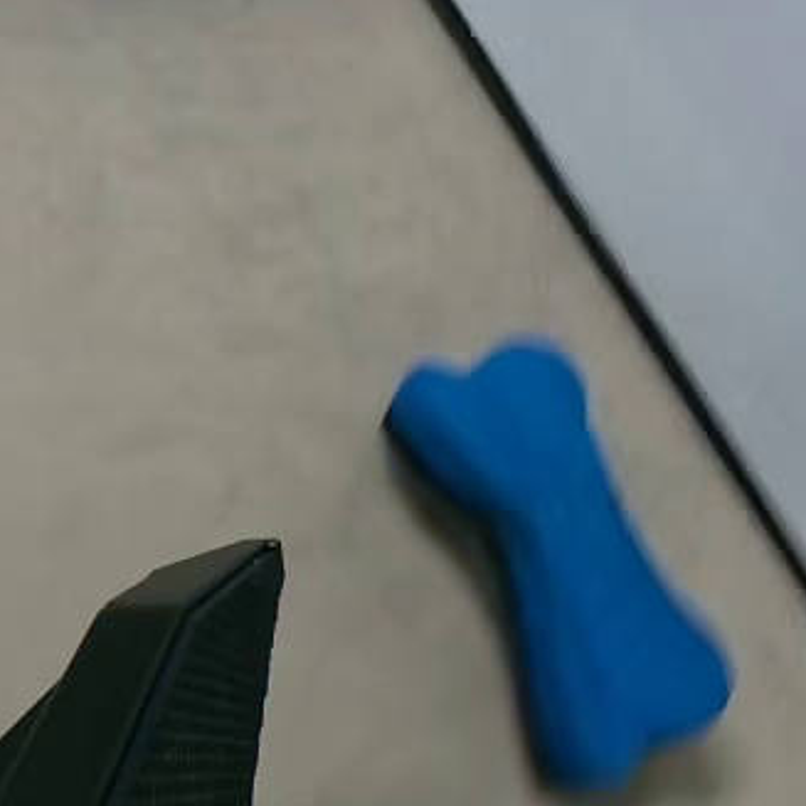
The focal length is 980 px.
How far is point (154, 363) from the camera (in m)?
0.189
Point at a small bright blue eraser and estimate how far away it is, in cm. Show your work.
Pixel: (627, 679)
Edge pixels: (475, 364), (651, 750)
Apparent size = sqrt((651 - 475)^2 + (750 - 364)^2) = 424 px
Physical size: about 9.0 cm
Distance = focal length * physical size / apparent size = 980 * 9.0 / 424 = 20.8 cm
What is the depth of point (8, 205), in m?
0.191
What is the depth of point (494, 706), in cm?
19.1
